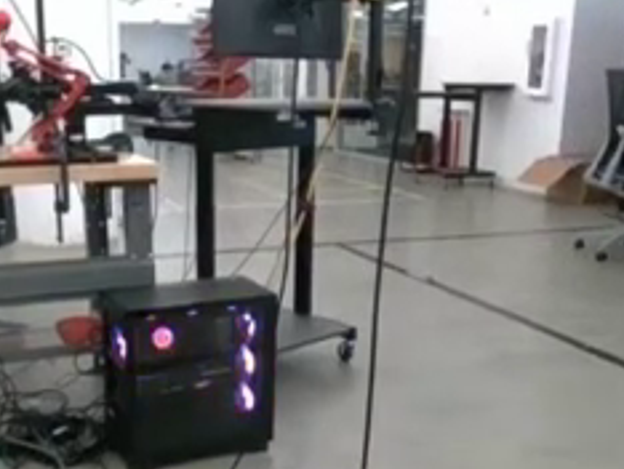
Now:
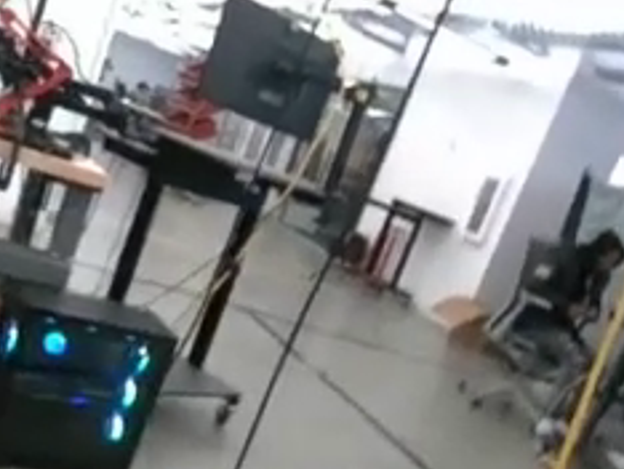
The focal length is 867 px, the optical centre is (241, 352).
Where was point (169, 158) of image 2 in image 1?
[208, 125]
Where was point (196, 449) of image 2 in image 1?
[328, 392]
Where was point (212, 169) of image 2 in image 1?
[252, 120]
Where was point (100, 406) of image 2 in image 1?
[225, 382]
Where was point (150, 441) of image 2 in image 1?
[283, 399]
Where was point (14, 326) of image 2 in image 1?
[120, 334]
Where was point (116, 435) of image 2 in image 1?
[249, 405]
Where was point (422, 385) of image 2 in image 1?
[534, 257]
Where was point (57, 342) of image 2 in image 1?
[164, 336]
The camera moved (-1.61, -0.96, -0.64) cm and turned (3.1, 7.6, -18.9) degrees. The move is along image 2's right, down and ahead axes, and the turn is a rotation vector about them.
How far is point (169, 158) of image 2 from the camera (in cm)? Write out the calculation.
In image 1: (208, 125)
Lens distortion: small
Corrected for the turn = (208, 125) rotated by (-3.1, -7.6, 18.9) degrees = (163, 155)
Shift in x = 163 − 169 = -6 px, too small to triangulate
Depth ≈ 269.9 cm
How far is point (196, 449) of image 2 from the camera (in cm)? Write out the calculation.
In image 1: (328, 392)
Lens distortion: small
Corrected for the turn = (328, 392) rotated by (-3.1, -7.6, 18.9) degrees = (190, 445)
Shift in x = 190 − 196 = -6 px, too small to triangulate
Depth ≈ 296.3 cm
